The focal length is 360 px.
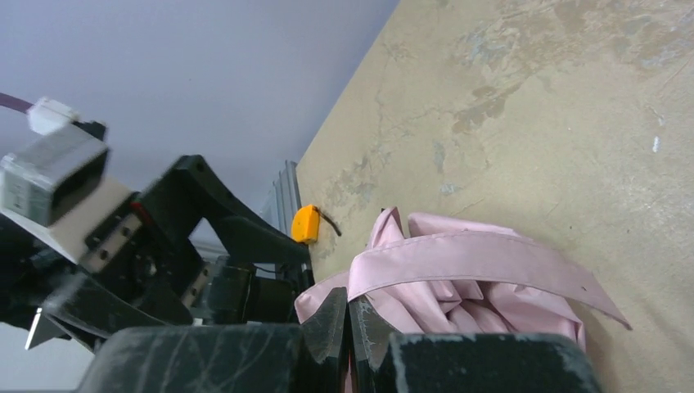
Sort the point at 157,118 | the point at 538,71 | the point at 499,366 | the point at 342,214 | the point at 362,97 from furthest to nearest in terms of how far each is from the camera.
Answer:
the point at 157,118, the point at 362,97, the point at 342,214, the point at 538,71, the point at 499,366

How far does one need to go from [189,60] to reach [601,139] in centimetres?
54.3

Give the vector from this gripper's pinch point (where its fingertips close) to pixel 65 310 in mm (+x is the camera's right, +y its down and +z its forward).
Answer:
(-138, 18, 25)

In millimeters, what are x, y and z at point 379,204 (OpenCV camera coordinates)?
(31, 4, 427)

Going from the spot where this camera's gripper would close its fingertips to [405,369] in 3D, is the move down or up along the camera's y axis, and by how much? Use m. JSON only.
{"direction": "up", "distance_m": 0.021}

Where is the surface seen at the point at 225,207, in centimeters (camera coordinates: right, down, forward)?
(-9.7, 0.5, 27.0)

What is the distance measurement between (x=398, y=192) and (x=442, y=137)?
0.079m

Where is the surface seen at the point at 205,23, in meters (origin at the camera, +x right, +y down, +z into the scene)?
(-0.214, -0.257, 0.508)

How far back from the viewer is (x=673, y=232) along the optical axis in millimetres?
190

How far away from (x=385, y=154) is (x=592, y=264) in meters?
0.269

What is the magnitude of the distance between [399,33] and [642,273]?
0.419 meters

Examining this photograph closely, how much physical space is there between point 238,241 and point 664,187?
289 mm

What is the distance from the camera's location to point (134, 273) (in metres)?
0.228

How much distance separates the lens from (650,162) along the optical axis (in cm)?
20.7

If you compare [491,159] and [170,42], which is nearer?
[491,159]

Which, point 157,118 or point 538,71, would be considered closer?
point 538,71

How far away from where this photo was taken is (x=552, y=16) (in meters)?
0.293

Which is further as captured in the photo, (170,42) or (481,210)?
(170,42)

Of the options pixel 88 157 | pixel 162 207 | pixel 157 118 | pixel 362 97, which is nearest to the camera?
pixel 88 157

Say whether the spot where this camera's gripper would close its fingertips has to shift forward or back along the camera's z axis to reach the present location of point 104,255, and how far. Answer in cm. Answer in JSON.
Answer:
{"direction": "forward", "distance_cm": 6.2}

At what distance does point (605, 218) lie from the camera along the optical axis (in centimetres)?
22.0

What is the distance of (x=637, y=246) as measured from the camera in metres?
0.202

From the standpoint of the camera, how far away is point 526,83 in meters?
0.296

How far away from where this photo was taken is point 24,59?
0.487m

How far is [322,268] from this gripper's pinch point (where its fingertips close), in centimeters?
36.4

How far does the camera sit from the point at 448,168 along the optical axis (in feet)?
1.138

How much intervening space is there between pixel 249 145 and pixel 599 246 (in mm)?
586
